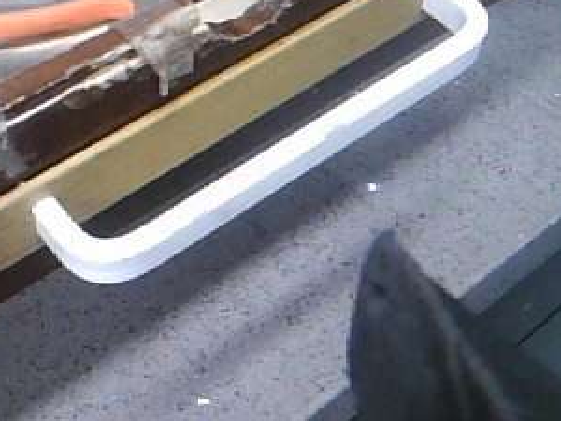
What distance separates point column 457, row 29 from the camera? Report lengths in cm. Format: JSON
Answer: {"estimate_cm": 31.1}
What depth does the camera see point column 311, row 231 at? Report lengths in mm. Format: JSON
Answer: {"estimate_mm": 432}
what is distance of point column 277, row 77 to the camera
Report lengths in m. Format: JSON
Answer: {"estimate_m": 0.284}
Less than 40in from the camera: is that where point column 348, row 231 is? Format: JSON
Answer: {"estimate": true}
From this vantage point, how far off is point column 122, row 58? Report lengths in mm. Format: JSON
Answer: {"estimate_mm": 233}
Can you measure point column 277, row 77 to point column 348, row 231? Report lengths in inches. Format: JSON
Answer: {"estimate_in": 6.3}
